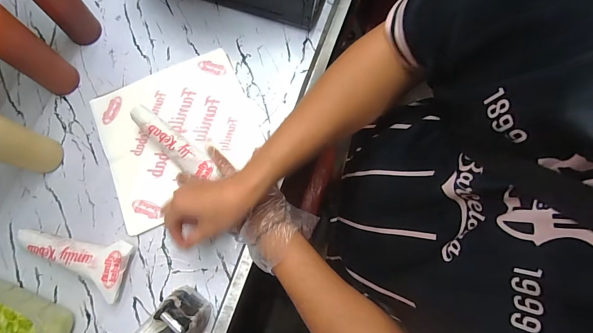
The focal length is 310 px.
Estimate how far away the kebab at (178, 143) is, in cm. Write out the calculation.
Opposite edges: (130, 112), (215, 178)
Actual span ≈ 17.4 cm
Span in the image = √((215 − 130)² + (178 − 112)²) = 108 px
Distance from the camera = focal length × actual span ÷ span in the image = 310 × 17.4 ÷ 108 = 49.9 cm
